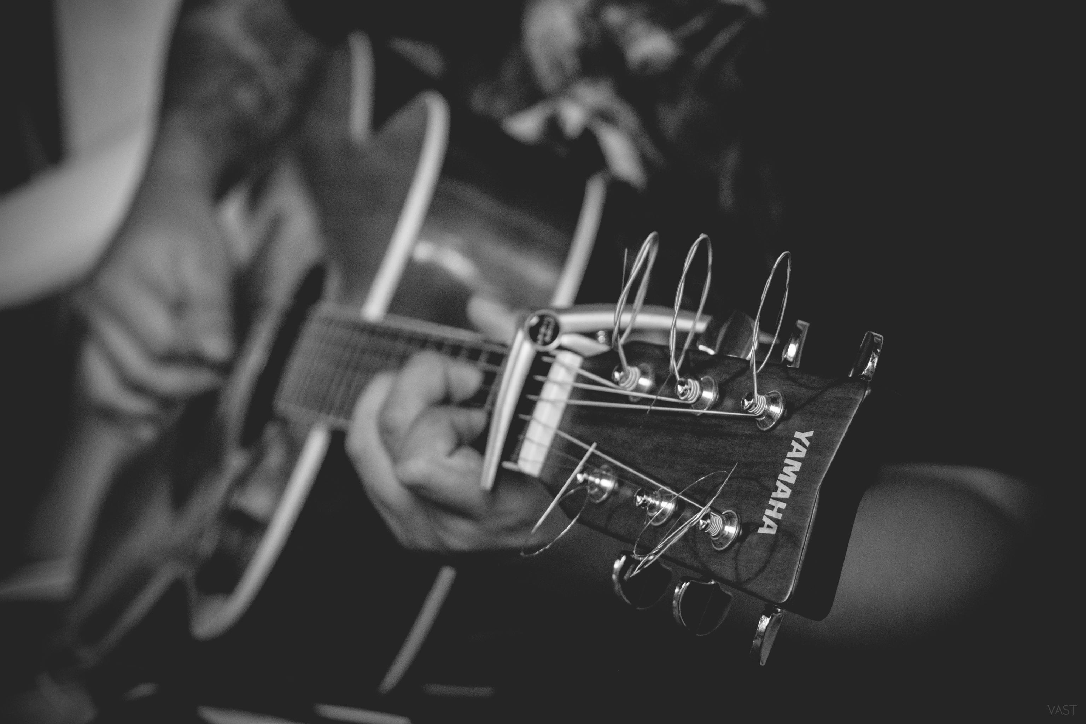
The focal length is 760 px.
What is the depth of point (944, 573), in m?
0.304
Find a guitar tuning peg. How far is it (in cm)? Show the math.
Pixel: (699, 606)
Edge pixels: (671, 601), (730, 609)
Size in pixels = sqrt((730 - 671)**2 + (609 - 601)**2) = 60 px
Real size ~ 2.0 cm
Distance from the camera = focal length * real size / size in pixels = 760 * 2.0 / 60 = 25.3 cm
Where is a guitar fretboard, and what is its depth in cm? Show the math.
Pixel: (367, 355)
Edge pixels: (282, 377), (500, 344)
Size in pixels = sqrt((500 - 282)**2 + (377 - 344)**2) = 220 px
Real size ~ 14.0 cm
Distance from the camera = focal length * real size / size in pixels = 760 * 14.0 / 220 = 48.4 cm
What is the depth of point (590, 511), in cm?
30.9
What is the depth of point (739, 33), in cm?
45.1
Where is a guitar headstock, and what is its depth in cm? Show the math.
Pixel: (690, 454)
Edge pixels: (511, 353), (846, 538)
Size in pixels = sqrt((846 - 511)**2 + (538 - 353)**2) = 383 px
Real size ~ 14.2 cm
Distance from the camera = focal length * real size / size in pixels = 760 * 14.2 / 383 = 28.2 cm
